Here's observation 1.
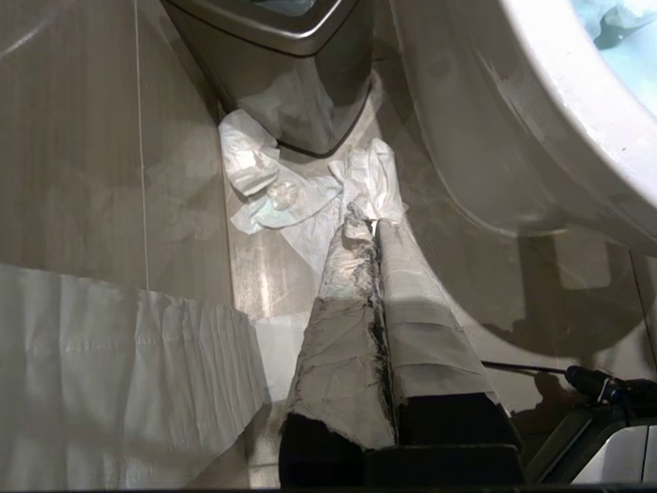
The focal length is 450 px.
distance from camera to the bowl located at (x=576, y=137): 28.1 centimetres
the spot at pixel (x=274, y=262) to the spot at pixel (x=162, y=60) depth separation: 15.7 centimetres
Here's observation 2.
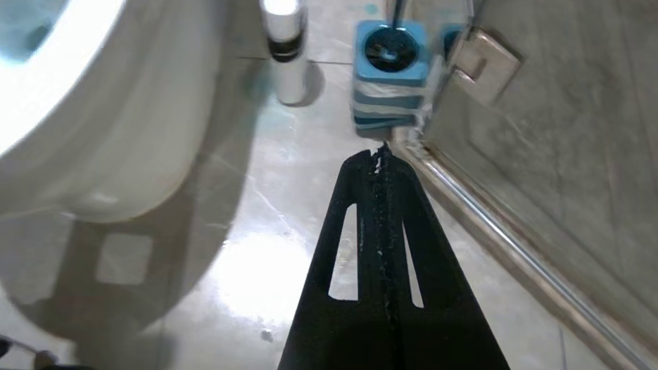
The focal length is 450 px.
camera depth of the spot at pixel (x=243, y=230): 70.4 centimetres
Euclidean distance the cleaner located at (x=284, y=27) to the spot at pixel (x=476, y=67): 26.6 centimetres
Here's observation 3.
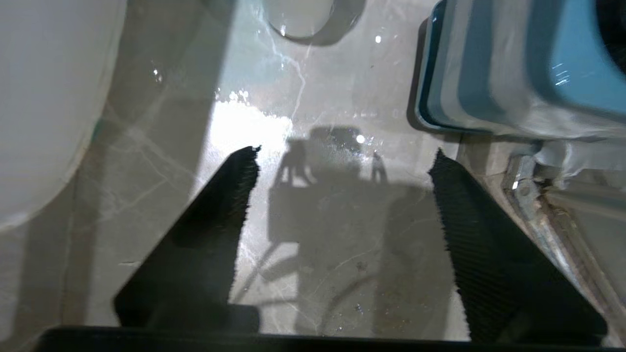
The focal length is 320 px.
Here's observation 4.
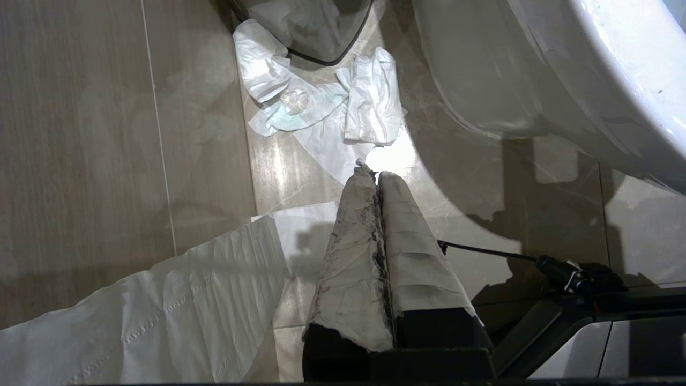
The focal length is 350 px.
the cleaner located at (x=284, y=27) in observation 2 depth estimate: 60.1 centimetres
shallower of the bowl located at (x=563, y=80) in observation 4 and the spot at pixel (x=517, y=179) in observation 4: the bowl located at (x=563, y=80) in observation 4
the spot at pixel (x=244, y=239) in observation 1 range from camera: 71.9 centimetres
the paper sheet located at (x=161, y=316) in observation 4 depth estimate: 16.4 centimetres
